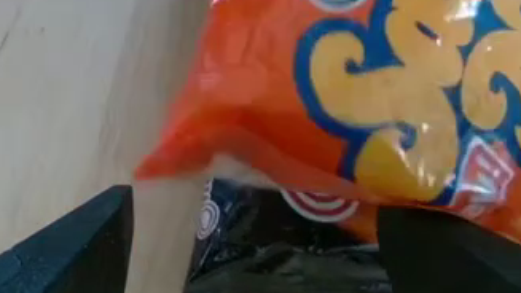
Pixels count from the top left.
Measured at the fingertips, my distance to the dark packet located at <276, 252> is 0.023 metres.
